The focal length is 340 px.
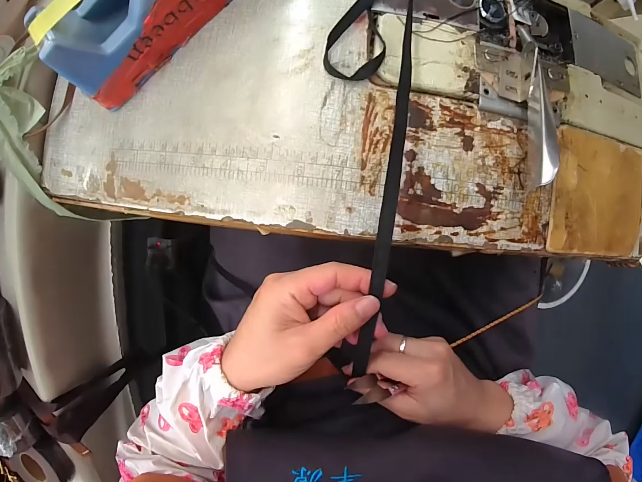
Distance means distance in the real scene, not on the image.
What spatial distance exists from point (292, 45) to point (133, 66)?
11.5 cm

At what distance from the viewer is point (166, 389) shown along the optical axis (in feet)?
0.741

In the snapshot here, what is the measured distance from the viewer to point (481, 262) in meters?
0.402

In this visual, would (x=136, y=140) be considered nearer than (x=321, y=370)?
Yes

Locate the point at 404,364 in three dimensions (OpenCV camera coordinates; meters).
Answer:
(0.055, 0.087, 0.220)

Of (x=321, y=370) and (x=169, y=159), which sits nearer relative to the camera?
(x=169, y=159)

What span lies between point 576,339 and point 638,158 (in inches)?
60.75

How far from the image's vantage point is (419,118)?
213mm

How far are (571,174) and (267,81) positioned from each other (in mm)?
241

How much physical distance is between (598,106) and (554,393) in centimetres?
25.7

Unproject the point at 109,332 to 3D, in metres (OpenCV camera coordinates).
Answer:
(-0.270, 0.121, 0.361)

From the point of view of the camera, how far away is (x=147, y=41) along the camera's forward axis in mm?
175

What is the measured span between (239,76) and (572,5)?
30.6 centimetres

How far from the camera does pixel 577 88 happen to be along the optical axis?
201 millimetres

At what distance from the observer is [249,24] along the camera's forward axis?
20.5 centimetres

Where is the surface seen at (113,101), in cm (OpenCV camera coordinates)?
(-15.8, -9.7, 20.2)

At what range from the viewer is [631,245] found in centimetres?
22.0

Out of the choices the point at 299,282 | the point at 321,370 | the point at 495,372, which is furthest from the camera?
the point at 495,372

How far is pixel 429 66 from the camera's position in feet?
0.673

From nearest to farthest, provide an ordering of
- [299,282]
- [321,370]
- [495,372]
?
[299,282] → [321,370] → [495,372]

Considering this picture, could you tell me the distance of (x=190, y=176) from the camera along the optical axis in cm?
22.1

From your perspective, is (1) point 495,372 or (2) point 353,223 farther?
(1) point 495,372

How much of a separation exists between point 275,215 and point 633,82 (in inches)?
14.46
